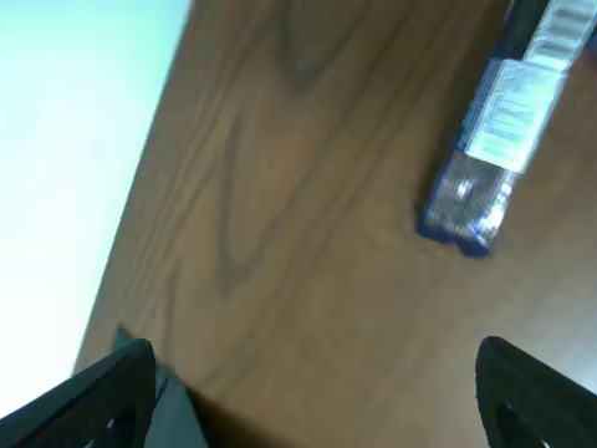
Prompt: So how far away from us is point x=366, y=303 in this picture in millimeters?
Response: Approx. 223 mm

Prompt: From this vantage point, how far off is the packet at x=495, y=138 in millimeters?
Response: Approx. 164 mm

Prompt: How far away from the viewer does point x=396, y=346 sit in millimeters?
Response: Approx. 219 mm

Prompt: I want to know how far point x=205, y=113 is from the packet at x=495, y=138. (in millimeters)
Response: Approx. 173 mm

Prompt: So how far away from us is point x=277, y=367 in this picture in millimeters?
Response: Approx. 260 mm

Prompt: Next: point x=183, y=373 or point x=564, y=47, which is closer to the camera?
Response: Point x=564, y=47

